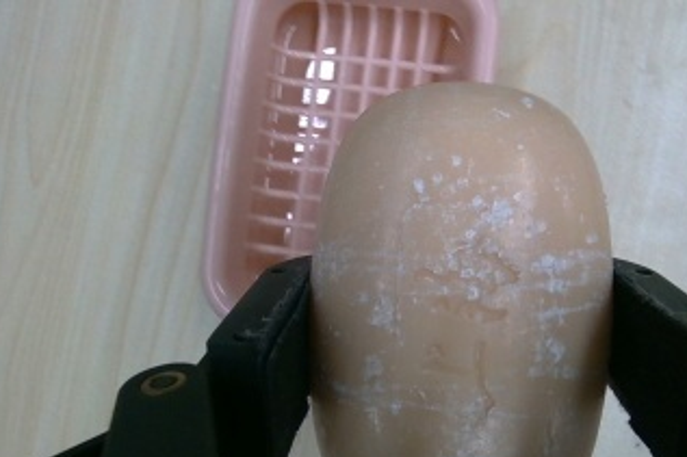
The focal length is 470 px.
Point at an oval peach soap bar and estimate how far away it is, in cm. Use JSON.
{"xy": [462, 260], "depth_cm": 7.3}
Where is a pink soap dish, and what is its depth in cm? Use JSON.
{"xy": [326, 55], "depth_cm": 16.2}
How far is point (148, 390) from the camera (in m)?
0.064
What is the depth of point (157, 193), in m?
0.184
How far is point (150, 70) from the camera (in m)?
0.183
